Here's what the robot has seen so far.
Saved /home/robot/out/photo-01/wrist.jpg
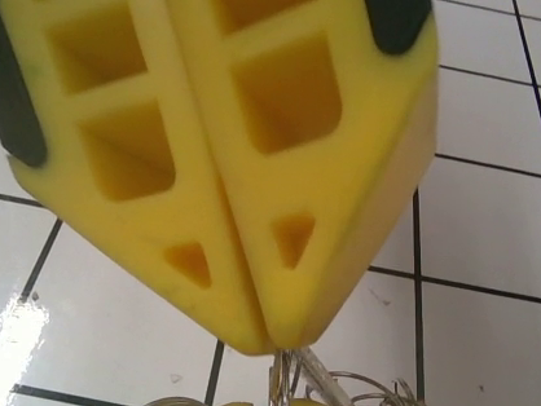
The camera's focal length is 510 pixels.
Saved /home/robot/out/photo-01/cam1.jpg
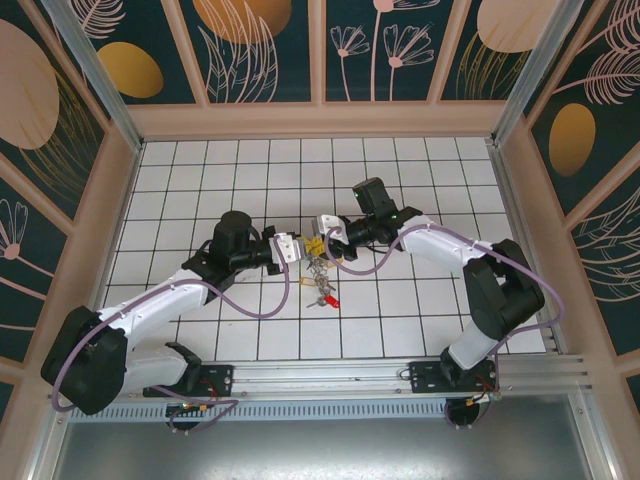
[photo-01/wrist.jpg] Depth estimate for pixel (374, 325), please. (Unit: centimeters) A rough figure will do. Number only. 26
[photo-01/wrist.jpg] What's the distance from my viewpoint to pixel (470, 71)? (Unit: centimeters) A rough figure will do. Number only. 41
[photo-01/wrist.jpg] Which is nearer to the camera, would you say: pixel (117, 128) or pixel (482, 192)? pixel (117, 128)
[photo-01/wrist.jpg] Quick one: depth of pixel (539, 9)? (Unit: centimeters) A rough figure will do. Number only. 49
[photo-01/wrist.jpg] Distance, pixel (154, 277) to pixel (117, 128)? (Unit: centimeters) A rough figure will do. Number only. 2
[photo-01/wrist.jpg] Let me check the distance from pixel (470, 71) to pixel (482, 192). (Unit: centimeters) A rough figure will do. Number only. 13
